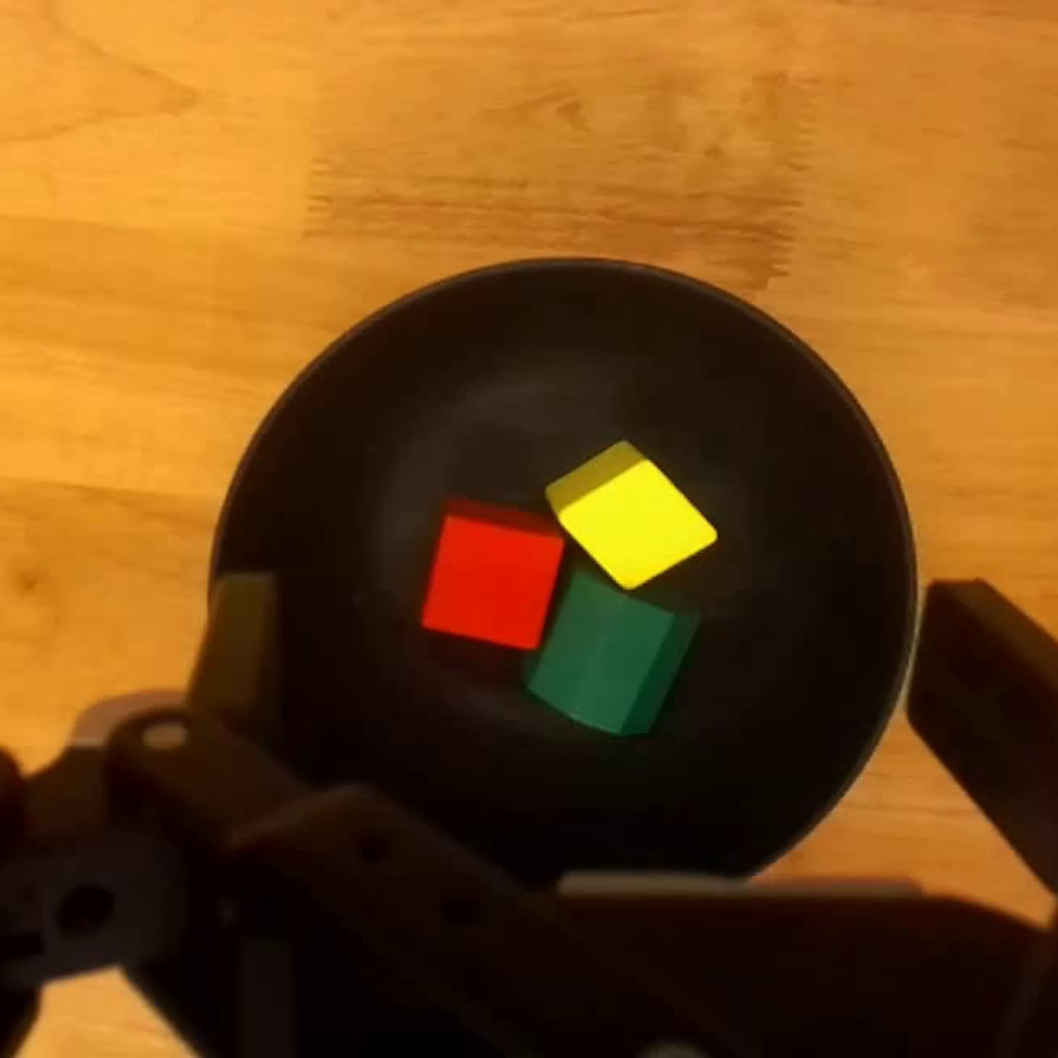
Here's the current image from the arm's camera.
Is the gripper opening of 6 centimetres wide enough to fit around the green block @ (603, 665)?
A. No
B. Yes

B

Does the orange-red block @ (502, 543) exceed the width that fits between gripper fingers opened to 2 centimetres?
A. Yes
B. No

A

